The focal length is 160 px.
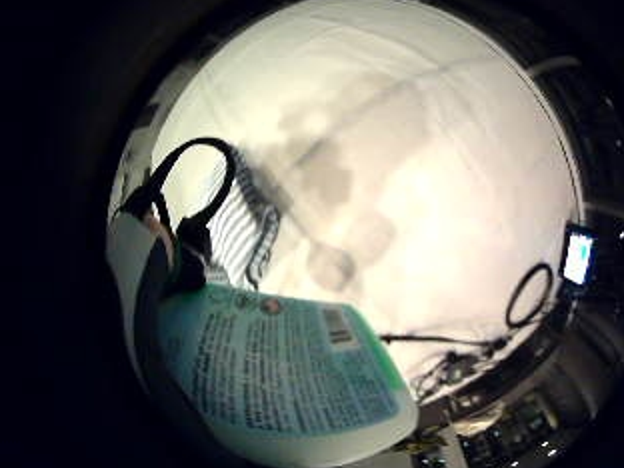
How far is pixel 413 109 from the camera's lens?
12.7cm

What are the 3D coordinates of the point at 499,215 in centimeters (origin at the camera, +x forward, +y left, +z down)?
(10.2, -21.7, -2.6)

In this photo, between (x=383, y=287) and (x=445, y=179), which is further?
(x=383, y=287)

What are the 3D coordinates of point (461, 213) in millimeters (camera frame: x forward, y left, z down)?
(127, -161, -25)

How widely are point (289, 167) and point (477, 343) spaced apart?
0.393 meters

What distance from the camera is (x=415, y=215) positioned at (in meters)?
0.149

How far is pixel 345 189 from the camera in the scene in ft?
0.572

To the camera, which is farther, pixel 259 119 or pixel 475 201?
pixel 259 119

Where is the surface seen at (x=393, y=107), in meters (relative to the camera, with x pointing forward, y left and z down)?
(0.135, -0.079, -0.150)

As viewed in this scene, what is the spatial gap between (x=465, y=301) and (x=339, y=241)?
0.190 metres

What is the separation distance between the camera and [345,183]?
17.3cm

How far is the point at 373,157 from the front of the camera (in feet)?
0.513

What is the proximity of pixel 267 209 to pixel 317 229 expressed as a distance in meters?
0.064

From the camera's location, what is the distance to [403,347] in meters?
0.185

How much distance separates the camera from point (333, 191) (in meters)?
0.180

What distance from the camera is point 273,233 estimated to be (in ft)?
0.673

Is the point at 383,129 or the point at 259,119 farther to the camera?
the point at 259,119

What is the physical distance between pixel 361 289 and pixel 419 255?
82 millimetres

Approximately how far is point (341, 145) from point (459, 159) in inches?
5.45

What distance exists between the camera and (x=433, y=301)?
15.5cm

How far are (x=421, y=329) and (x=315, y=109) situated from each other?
0.328 meters
